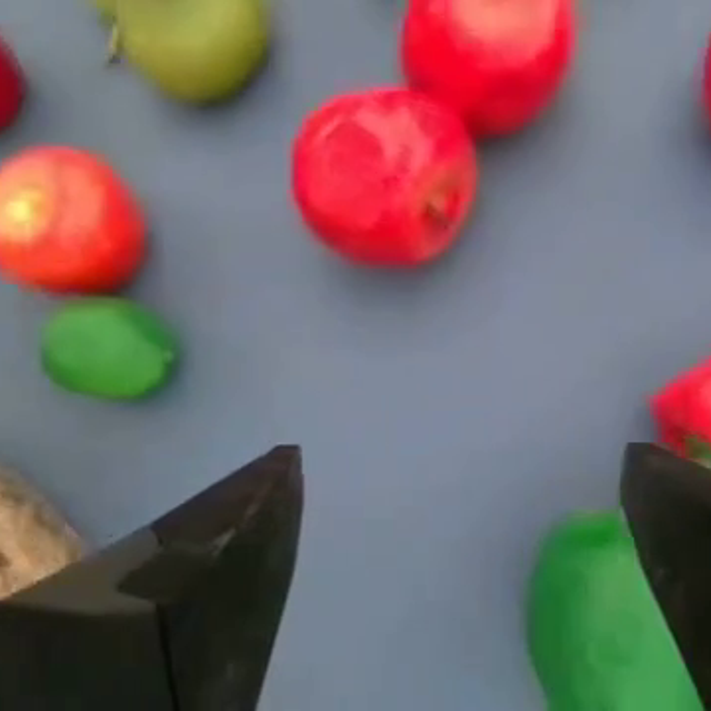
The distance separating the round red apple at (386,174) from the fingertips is 18 cm.
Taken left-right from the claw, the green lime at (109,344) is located 15 cm left.
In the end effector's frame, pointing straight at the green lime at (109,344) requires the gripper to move down.
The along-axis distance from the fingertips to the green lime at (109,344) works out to 19 cm.
